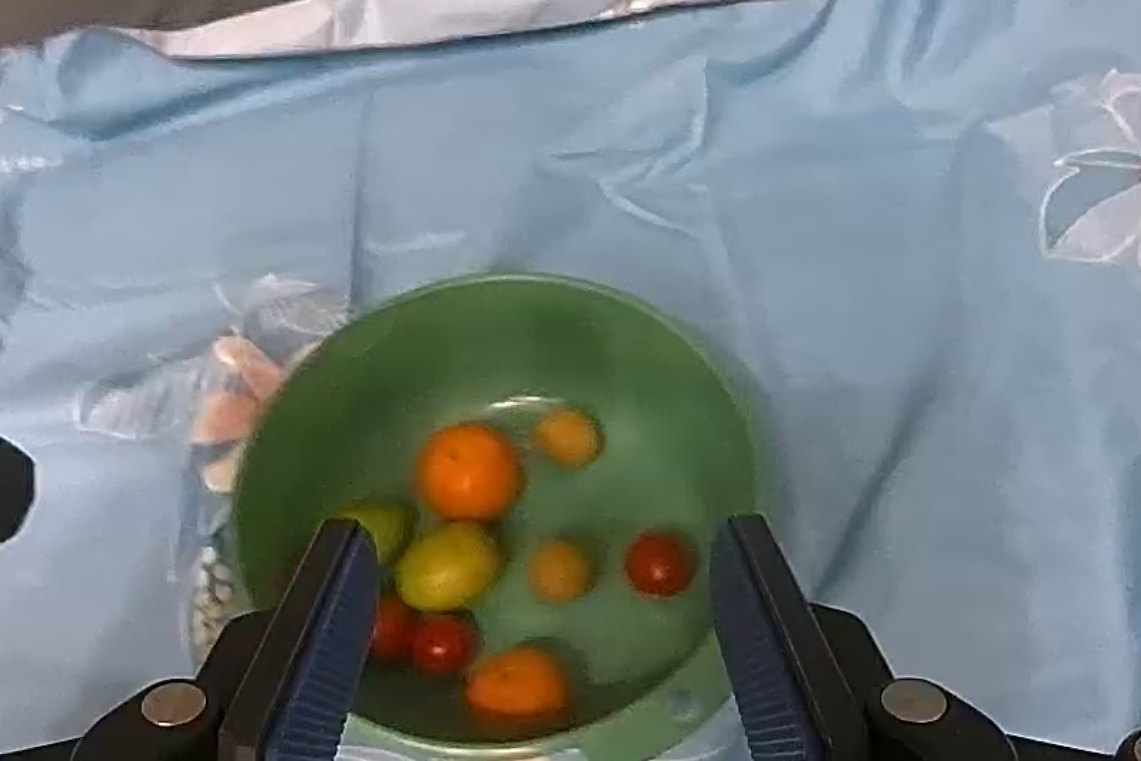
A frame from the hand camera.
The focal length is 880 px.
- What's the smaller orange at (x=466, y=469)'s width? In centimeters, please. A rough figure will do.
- Approx. 5 cm
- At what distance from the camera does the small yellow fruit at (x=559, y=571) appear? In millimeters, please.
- Approx. 352 mm
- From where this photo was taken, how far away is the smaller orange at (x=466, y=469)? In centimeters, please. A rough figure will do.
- Approx. 37 cm
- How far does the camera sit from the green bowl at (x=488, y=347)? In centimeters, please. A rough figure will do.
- Approx. 40 cm
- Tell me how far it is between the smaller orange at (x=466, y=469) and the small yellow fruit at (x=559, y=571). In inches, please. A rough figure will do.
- Approx. 2 in
